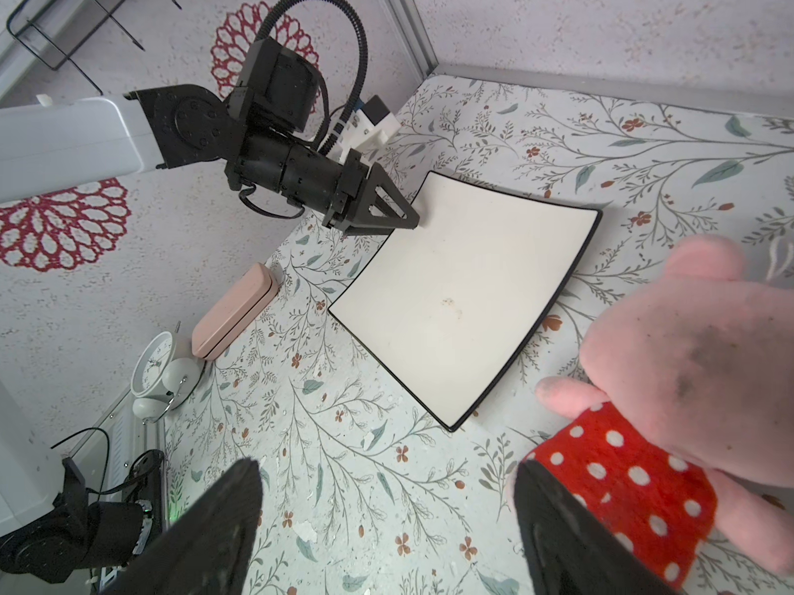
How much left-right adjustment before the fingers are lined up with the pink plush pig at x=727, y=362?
right: 15.8 cm
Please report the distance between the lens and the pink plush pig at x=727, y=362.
about 15.4 cm
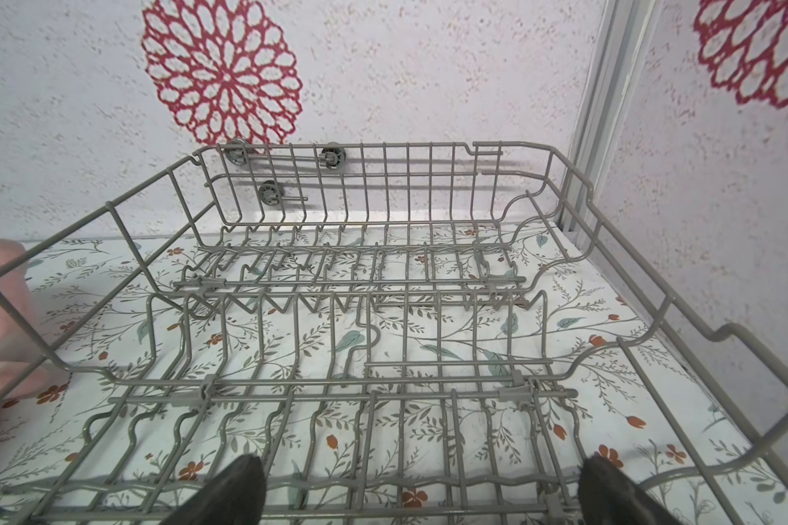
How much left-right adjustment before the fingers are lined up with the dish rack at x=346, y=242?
left: 9.2 cm
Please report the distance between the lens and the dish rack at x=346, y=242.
about 41.4 cm
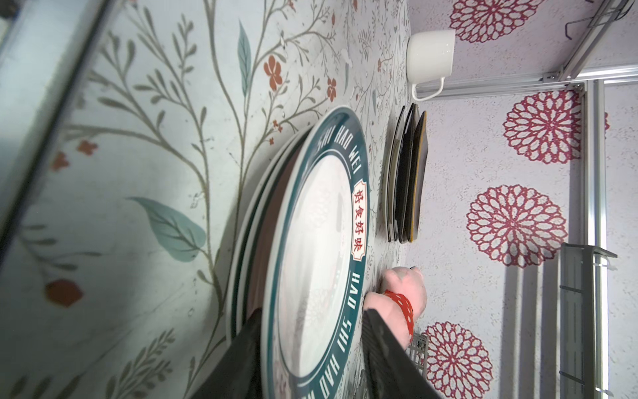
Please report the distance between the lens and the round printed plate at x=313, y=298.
about 16.6 cm
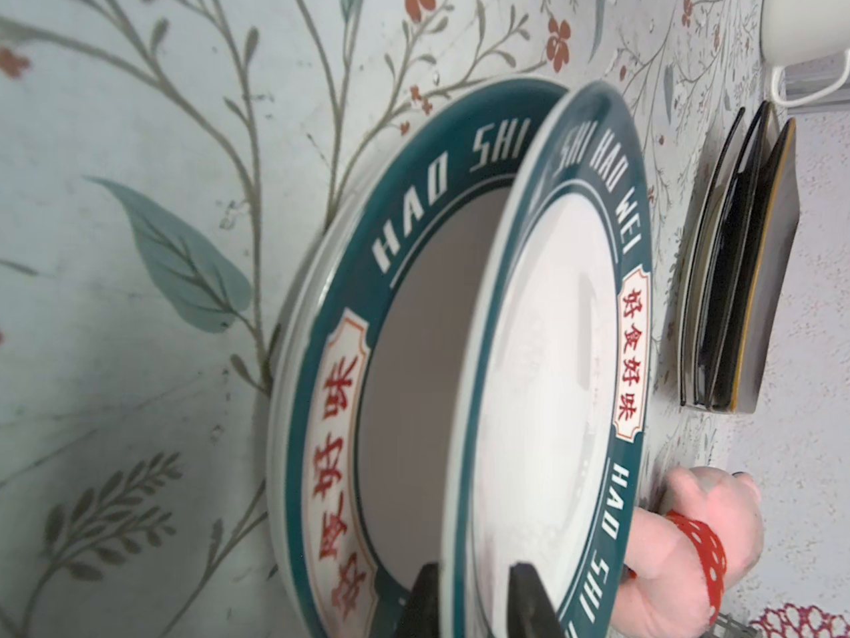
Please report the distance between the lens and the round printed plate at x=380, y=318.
about 10.4 cm
